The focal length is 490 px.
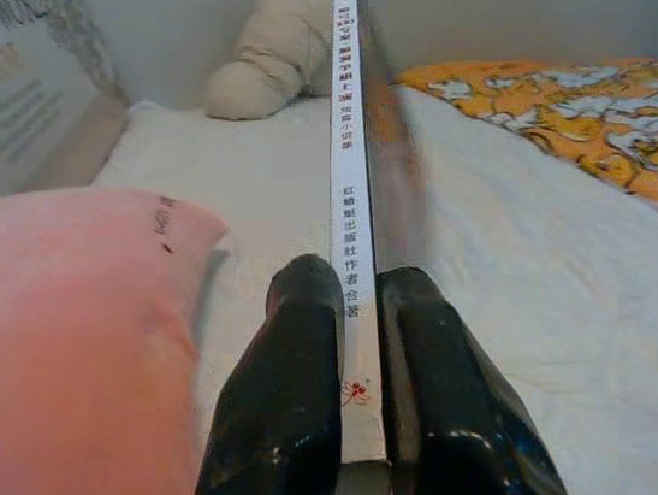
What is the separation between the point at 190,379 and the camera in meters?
0.333

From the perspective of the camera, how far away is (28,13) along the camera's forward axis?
0.813 m

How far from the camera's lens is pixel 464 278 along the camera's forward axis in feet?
1.744

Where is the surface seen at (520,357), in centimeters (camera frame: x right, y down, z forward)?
(16.4, 9.4, 42.7)

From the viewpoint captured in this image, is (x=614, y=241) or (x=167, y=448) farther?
(x=614, y=241)

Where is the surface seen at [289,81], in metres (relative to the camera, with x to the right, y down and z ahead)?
(-0.093, -0.390, 1.149)

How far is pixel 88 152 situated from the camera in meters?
0.875

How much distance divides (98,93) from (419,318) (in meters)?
1.137

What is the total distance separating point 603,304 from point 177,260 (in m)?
0.405

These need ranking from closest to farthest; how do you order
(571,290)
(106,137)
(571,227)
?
1. (571,290)
2. (571,227)
3. (106,137)

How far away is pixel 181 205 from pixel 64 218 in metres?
0.119

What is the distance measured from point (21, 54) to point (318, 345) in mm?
874

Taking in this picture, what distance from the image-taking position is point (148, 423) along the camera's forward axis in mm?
274

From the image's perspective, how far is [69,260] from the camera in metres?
0.346

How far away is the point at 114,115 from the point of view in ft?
3.558

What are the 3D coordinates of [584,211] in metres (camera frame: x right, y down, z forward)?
(0.334, -0.047, 0.650)

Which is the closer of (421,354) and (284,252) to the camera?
(421,354)

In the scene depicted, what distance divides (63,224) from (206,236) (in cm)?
13.6

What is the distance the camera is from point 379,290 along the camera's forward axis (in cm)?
9.6

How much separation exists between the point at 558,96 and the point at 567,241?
0.629 meters

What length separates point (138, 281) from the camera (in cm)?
35.7

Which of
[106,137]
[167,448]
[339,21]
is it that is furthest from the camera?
[106,137]
